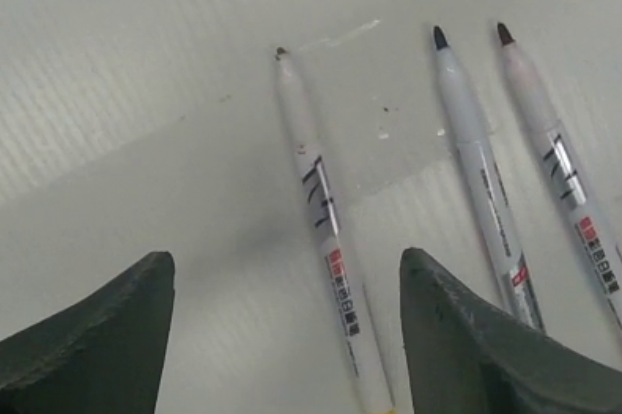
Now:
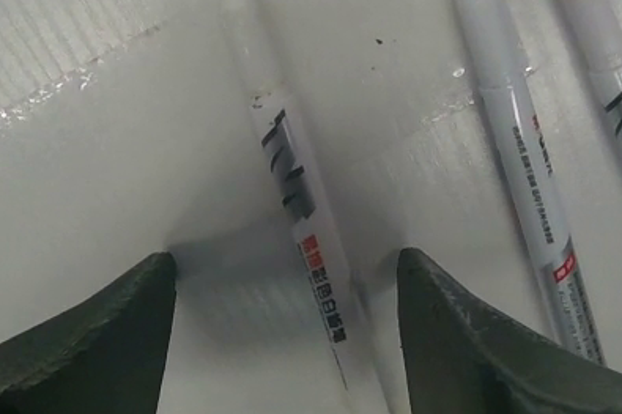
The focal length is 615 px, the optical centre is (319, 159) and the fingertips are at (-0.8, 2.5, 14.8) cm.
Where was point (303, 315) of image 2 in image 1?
[324, 312]
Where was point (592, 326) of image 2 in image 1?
[541, 322]
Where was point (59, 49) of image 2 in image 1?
[155, 111]
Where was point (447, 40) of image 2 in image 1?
[433, 109]
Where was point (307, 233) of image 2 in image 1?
[333, 248]
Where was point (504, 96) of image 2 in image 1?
[474, 148]
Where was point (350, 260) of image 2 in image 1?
[364, 269]
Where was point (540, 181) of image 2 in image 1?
[500, 210]
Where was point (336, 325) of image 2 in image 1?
[352, 321]
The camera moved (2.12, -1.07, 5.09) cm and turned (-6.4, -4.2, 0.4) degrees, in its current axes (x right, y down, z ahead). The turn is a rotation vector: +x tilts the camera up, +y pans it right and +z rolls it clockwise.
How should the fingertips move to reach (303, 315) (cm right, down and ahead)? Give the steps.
In image 1: (324, 312)
Lens distortion: small
Without the rotation = (324, 312) rotated by (6.4, 4.2, -0.4) degrees = (369, 241)
Parallax in y = 241 - 315 = -74 px
Pixels from centre = 241 - 159 = 82 px
Depth = (focal length × move down - pixels from centre × move ahead) / parallax = (615 × (-1.07) - 82 × 5.09) / (-74) = (-658.05 - 417.38) / (-74) = -1075.43 / (-74) = 14.5 cm
Right of the camera = (x - centre x) × depth / focal length = (303 - 319) × 14.5 / 615 = -0.4 cm
Down from the camera = (y - centre y) × depth / focal length = (315 - 159) × 14.5 / 615 = 3.7 cm
From the fingertips = (right, down, depth) - fingertips = (-0.4, 3.7, 14.5) - (-0.8, 2.5, 14.8) = (0.4, 1.2, -0.3) cm
Between the fingers? yes
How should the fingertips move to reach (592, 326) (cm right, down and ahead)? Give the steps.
In image 1: (541, 322)
Lens distortion: small
Without the rotation = (541, 322) rotated by (6.4, 4.2, -0.4) degrees = (589, 252)
Parallax in y = 252 - 326 = -74 px
Pixels from centre = 252 - 159 = 93 px
Depth = (focal length × move down - pixels from centre × move ahead) / parallax = (615 × (-1.07) - 93 × 5.09) / (-74) = (-658.05 - 473.37) / (-74) = -1131.42 / (-74) = 15.3 cm
Right of the camera = (x - centre x) × depth / focal length = (592 - 319) × 15.3 / 615 = 6.8 cm
Down from the camera = (y - centre y) × depth / focal length = (326 - 159) × 15.3 / 615 = 4.2 cm
From the fingertips = (right, down, depth) - fingertips = (6.8, 4.2, 15.3) - (-0.8, 2.5, 14.8) = (7.6, 1.7, 0.5) cm
Between the fingers? no
